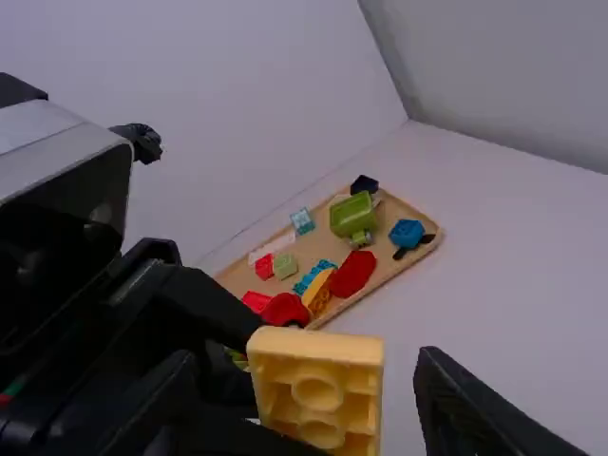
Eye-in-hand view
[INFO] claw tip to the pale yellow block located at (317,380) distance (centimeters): 0.5
